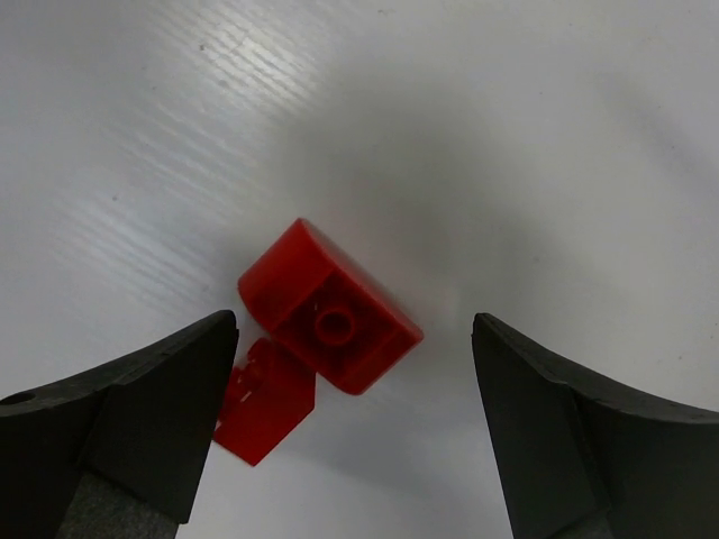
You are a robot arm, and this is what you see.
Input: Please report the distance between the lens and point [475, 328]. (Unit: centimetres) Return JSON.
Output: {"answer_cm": 15.0}
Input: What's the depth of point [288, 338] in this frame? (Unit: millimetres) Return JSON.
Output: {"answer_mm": 144}
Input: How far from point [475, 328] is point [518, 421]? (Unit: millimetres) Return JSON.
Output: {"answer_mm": 49}
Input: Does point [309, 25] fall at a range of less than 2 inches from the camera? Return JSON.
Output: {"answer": false}
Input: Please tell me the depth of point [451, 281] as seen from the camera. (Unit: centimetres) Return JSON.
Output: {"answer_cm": 16.6}
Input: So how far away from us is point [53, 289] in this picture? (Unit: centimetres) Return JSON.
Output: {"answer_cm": 15.3}
